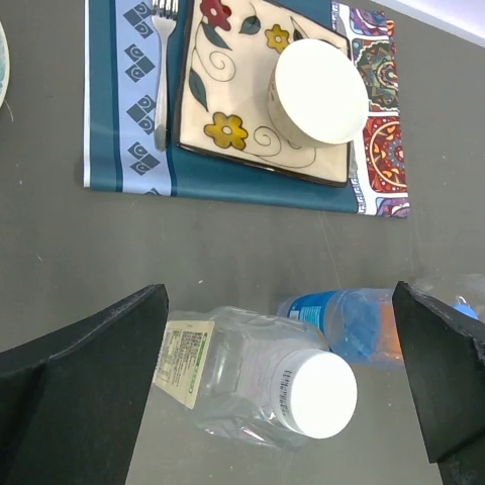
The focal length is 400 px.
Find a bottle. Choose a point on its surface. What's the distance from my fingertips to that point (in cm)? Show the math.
Where the fingertips would meet: at (278, 294), depth: about 14.9 cm
Bottle: at (258, 379), depth: about 19.8 cm
Ahead = object depth - fingertip depth = 19.8 - 14.9 = 4.9 cm
Right of the fingertips: about -1.0 cm
Down from the fingertips: about 4.9 cm
Straight-line distance = sqrt(ahead^2 + right^2 + down^2) = sqrt(4.9^2 + (-1.0)^2 + 4.9^2) = 7.0 cm
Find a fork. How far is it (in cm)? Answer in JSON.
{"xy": [162, 15], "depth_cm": 41.8}
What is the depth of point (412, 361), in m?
0.13
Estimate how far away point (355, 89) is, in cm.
43.5
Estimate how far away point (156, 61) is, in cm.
41.2
